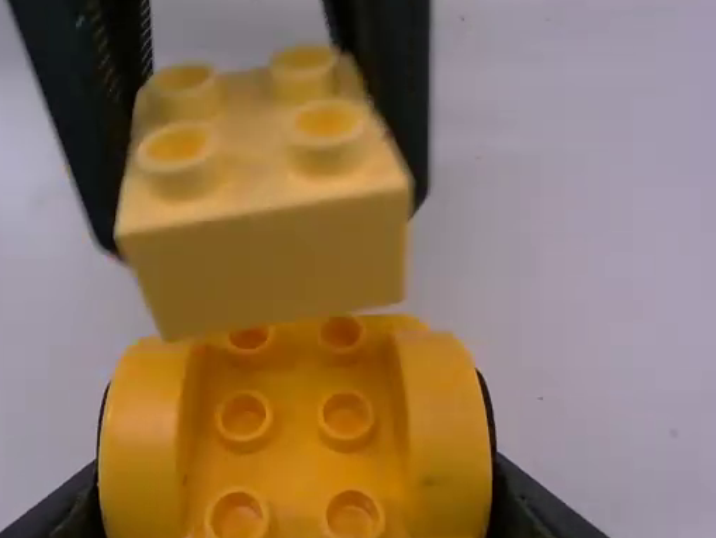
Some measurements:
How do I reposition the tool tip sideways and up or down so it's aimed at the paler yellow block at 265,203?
0.2 inches to the left, 2.1 inches up
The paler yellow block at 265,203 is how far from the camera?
2.4 inches
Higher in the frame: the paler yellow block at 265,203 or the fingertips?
the paler yellow block at 265,203
